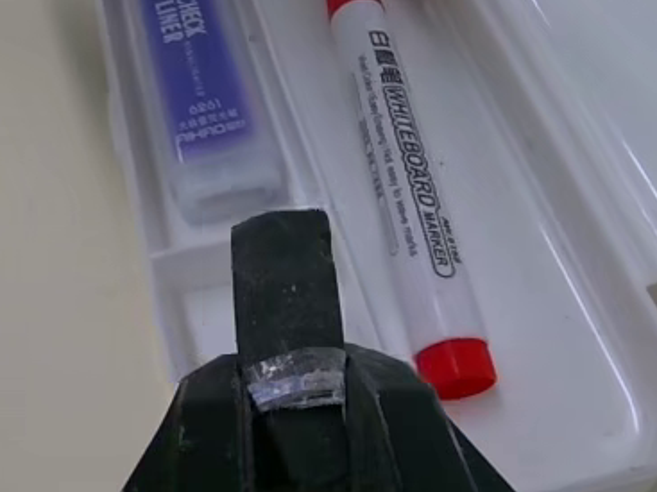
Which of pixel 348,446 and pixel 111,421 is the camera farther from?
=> pixel 111,421
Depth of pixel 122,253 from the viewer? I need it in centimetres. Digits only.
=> 15.1
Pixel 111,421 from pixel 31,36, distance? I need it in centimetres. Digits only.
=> 11.3
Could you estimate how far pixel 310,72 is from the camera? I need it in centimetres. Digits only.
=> 17.1
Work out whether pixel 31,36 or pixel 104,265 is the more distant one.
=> pixel 31,36
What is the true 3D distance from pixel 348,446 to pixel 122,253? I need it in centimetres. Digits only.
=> 8.4
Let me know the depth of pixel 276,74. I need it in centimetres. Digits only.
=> 17.1
